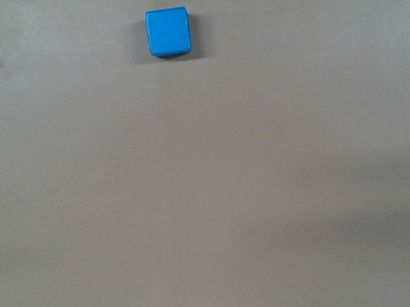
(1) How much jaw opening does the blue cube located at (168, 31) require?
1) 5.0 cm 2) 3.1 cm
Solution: 1
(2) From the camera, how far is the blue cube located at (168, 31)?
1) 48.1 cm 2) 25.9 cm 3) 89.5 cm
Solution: 1
